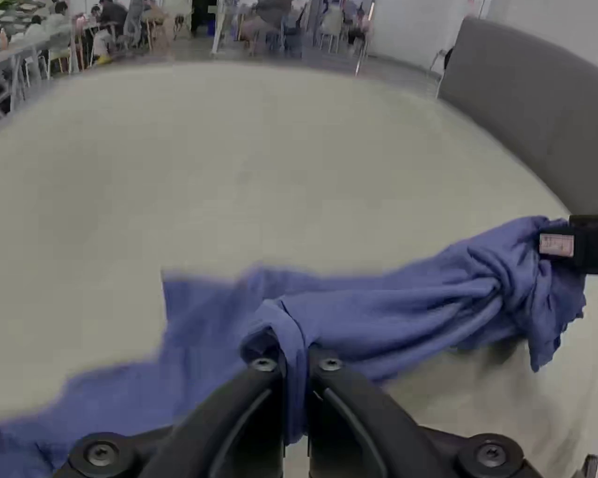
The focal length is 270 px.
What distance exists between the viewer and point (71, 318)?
20.2 cm

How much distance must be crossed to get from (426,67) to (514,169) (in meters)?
8.025

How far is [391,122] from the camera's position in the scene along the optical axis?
69.8cm

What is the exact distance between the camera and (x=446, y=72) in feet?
3.516

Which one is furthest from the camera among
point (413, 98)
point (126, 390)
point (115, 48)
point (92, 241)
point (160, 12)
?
point (160, 12)

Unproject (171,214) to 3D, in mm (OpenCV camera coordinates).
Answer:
(-167, -31, 321)

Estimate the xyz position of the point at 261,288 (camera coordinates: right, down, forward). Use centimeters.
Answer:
(-3.7, 4.9, 25.9)

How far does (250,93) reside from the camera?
26.86 inches

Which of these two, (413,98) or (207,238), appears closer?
(207,238)

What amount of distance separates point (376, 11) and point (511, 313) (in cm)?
774.3

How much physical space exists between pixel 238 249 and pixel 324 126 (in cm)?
41.3

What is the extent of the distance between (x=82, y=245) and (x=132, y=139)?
27.3 cm

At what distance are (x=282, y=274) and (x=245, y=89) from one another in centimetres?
65.6

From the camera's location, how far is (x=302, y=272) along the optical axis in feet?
0.962

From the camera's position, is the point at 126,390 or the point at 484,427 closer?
the point at 126,390

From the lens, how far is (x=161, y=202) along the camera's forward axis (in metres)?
0.333

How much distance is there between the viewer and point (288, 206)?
0.369 m

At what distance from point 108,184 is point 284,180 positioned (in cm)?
28.1

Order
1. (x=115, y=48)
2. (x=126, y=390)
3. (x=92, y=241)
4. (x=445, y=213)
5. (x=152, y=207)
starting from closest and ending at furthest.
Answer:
1. (x=126, y=390)
2. (x=92, y=241)
3. (x=152, y=207)
4. (x=445, y=213)
5. (x=115, y=48)

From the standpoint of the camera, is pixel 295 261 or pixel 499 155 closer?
pixel 295 261

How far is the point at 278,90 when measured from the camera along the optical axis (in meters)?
0.735

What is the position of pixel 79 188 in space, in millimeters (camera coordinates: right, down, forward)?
(-346, -77, 323)

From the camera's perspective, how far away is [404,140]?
0.618m
